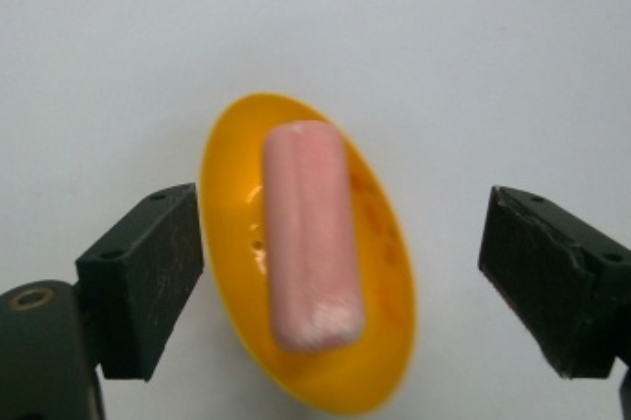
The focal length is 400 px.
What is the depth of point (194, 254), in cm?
10.0
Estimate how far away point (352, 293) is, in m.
0.12
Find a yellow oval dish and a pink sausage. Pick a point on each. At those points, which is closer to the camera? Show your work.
Yellow oval dish: at (341, 380), depth ≈ 14.1 cm
Pink sausage: at (317, 309), depth ≈ 12.0 cm
Compare the depths: 12.0 < 14.1
Closer to the camera: pink sausage
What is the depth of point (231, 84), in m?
0.23
